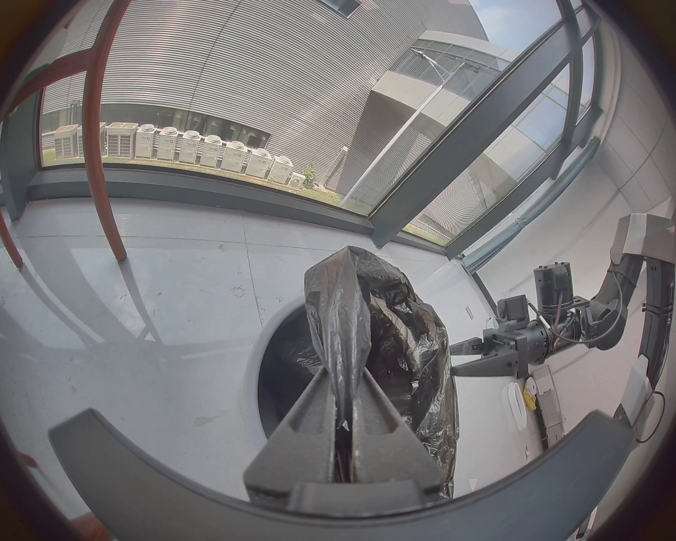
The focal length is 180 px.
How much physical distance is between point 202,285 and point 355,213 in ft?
2.380

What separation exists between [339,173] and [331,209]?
0.531 feet

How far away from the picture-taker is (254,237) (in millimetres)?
506

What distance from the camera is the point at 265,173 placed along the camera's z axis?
53.2 cm

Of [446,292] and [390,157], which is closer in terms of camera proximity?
[390,157]

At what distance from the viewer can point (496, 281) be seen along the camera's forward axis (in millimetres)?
2262

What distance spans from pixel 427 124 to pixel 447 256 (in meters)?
1.744

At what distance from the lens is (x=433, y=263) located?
1.436m

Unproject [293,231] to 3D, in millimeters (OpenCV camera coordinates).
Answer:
(-158, -139, 622)

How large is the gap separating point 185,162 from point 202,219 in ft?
0.606

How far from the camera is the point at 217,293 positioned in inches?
14.04

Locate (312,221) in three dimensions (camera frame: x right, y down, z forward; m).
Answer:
(-0.101, -0.194, 0.694)

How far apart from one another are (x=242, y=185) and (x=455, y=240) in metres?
2.144

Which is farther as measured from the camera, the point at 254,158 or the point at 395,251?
the point at 395,251

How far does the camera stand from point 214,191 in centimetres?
43.7

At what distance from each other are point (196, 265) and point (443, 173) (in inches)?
36.58

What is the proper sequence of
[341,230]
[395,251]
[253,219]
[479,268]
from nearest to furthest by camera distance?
1. [253,219]
2. [341,230]
3. [395,251]
4. [479,268]

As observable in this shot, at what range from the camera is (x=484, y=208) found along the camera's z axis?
1507mm

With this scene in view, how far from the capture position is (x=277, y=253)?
52.5 cm

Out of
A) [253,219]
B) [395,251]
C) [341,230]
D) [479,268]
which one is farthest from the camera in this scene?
[479,268]

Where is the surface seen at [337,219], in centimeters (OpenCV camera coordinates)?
(-0.5, -21.2, 74.9)

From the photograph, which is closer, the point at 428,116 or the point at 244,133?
the point at 244,133

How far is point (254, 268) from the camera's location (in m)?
0.449
